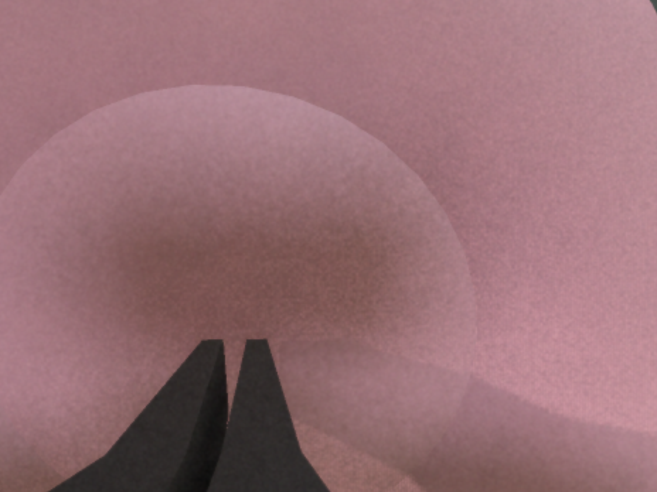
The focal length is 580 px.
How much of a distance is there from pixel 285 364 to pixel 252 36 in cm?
5.0

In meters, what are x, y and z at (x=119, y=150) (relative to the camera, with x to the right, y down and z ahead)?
(-0.030, -0.013, 0.082)

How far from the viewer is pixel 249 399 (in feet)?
0.22

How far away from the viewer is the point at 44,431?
0.10 metres

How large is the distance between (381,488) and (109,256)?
0.06 meters

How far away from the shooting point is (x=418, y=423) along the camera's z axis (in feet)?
0.32

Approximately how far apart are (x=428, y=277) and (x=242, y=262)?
0.03 meters

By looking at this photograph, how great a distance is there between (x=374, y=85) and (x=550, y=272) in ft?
0.12

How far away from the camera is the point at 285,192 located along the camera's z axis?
0.278 feet

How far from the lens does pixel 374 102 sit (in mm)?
79

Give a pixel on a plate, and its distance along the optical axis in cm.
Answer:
(310,201), 8.5 cm

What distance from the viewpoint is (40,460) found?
0.10m

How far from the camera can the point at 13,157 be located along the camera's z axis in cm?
8.2

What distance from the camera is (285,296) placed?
9.0 cm

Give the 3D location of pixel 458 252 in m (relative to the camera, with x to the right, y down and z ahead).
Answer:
(0.020, 0.001, 0.088)
